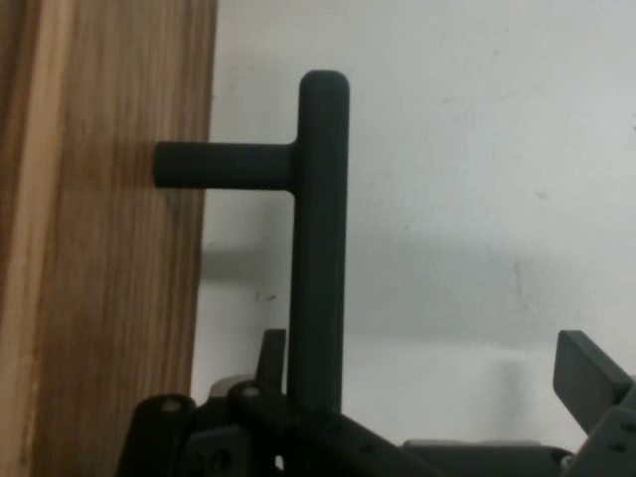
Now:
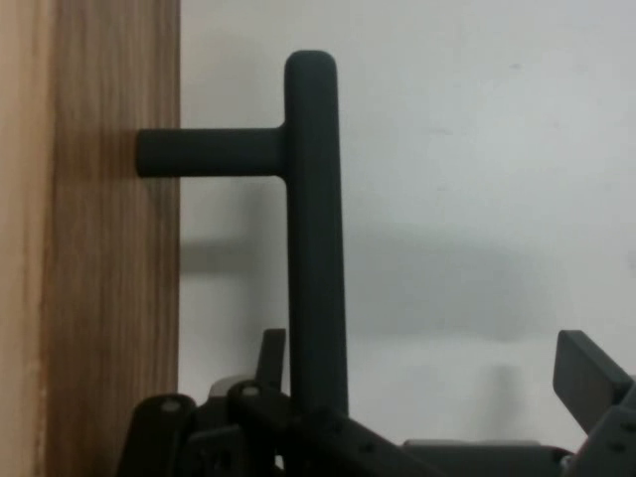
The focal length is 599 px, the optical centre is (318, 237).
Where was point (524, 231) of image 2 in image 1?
out of view
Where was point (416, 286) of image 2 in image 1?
out of view
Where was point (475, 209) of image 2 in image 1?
out of view
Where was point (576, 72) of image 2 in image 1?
out of view
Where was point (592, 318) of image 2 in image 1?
out of view
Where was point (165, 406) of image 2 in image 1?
on the gripper
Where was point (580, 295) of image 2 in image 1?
out of view
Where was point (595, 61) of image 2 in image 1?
out of view
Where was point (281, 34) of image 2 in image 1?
[585, 32]
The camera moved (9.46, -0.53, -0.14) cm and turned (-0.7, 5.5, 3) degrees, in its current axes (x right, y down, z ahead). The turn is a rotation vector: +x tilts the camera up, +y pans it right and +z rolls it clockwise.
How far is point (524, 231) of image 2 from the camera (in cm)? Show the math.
Same point in image 1: out of view, so can't triangulate
Depth ≈ 23.7 cm
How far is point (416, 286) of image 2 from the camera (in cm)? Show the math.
Same point in image 1: out of view, so can't triangulate
Depth ≈ 23.7 cm
